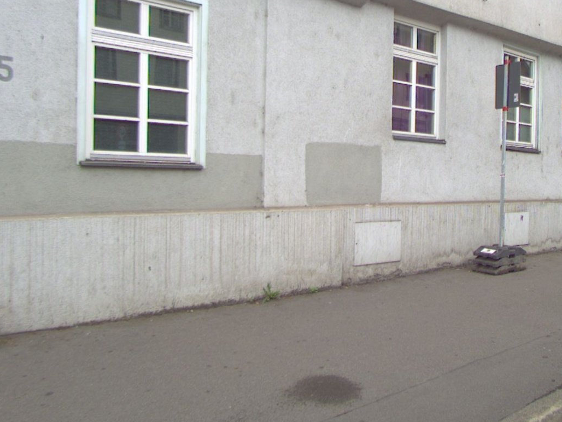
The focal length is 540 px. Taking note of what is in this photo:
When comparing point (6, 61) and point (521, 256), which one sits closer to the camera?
point (6, 61)

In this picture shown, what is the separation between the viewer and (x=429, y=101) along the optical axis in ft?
26.1

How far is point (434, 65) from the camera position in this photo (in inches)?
306

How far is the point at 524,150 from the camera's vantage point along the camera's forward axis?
885cm

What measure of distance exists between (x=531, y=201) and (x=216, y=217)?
19.2ft

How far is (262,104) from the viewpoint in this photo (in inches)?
239

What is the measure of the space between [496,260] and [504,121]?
227cm

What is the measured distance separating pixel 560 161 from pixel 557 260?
223cm

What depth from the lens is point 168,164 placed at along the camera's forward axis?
18.0 ft

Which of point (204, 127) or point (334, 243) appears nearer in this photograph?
point (204, 127)

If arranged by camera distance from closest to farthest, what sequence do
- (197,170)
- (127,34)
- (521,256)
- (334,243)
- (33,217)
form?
(33,217) → (127,34) → (197,170) → (334,243) → (521,256)

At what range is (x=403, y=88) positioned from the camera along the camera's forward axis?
7.72 metres

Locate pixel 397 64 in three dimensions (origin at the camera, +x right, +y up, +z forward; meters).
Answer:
(1.69, 2.03, 7.60)

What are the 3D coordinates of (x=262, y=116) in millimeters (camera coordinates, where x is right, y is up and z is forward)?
(-197, 1017, 6075)

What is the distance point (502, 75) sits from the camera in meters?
7.57

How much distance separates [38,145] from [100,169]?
54 centimetres

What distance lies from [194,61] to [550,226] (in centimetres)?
689

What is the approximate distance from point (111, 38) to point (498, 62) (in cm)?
597

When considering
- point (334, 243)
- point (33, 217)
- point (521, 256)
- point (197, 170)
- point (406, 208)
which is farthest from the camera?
point (521, 256)

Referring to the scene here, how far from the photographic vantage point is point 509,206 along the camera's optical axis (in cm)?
846

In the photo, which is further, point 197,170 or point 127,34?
point 197,170

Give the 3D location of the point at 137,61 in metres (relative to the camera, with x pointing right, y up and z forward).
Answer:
(-1.38, 1.41, 5.45)

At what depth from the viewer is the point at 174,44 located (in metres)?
5.56
